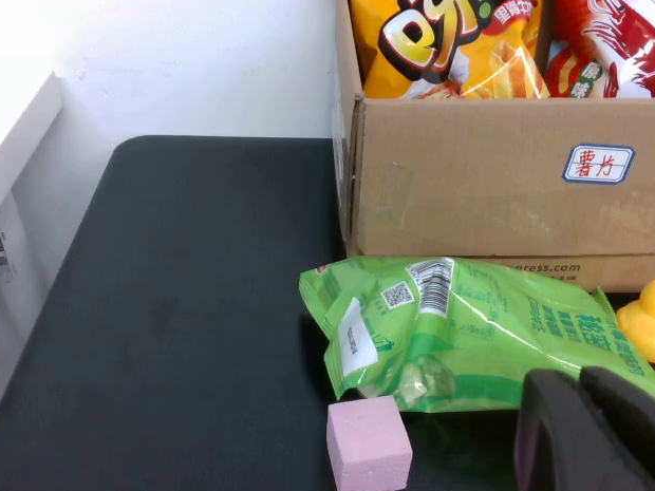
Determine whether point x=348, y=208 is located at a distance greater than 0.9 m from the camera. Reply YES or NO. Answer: NO
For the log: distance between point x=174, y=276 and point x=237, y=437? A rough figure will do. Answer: approx. 0.15 m
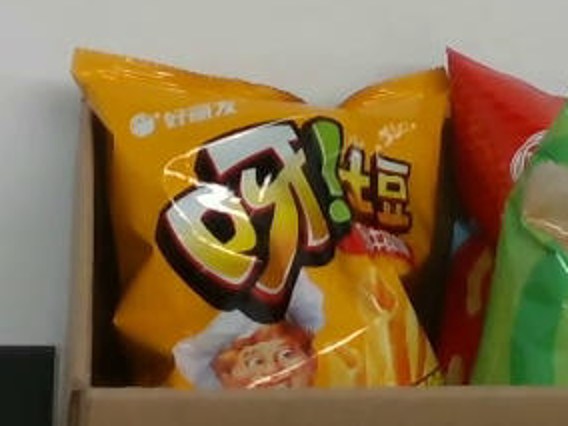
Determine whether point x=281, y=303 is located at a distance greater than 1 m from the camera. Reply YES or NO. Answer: NO
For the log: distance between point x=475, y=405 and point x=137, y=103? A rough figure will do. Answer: approx. 0.21 m
